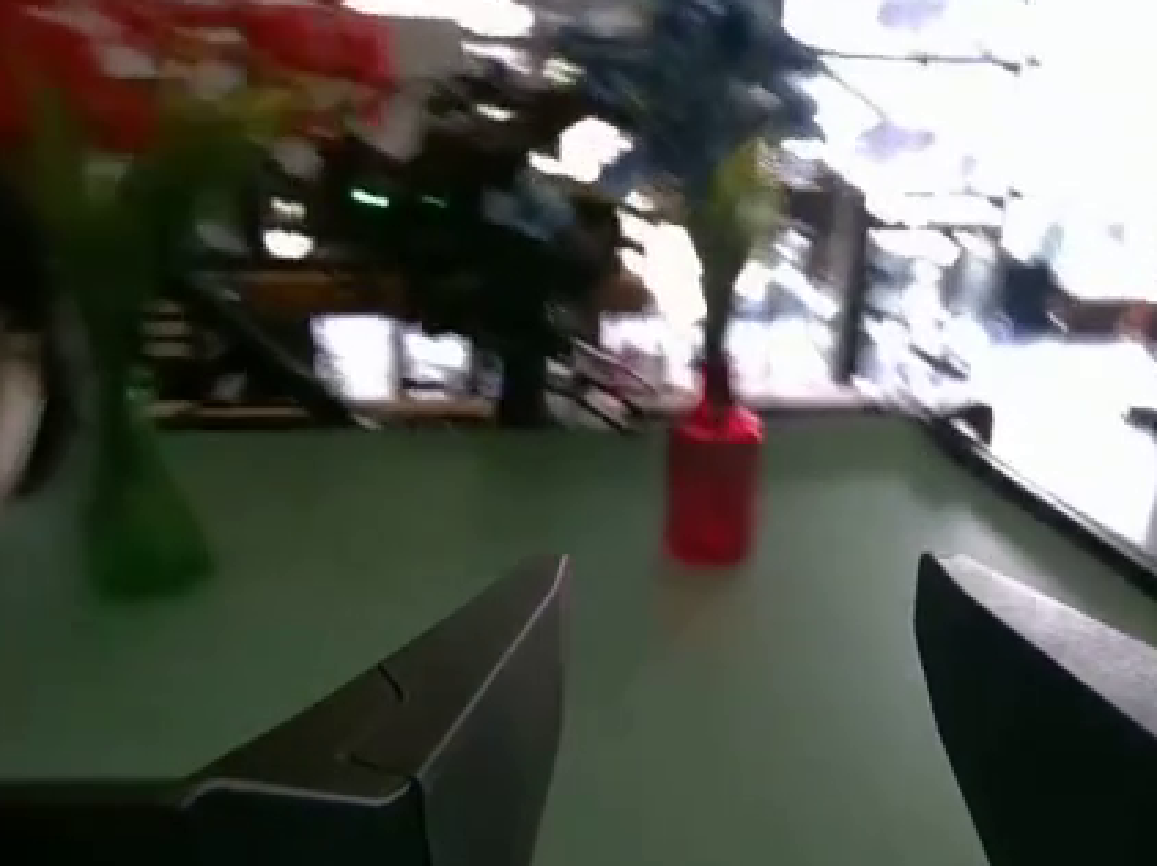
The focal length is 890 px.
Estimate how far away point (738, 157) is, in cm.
43.7
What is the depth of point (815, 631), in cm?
47.2
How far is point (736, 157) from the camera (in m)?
0.436
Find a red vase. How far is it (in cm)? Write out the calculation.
Position in the image: (719, 437)
Endpoints: (668, 480), (758, 488)
Size in pixels = √((758 − 668)² + (488 − 480)²) = 90 px
Physical size ≈ 5.7 cm
Distance = focal length × physical size ÷ size in pixels = 890 × 5.7 ÷ 90 = 56.4 cm
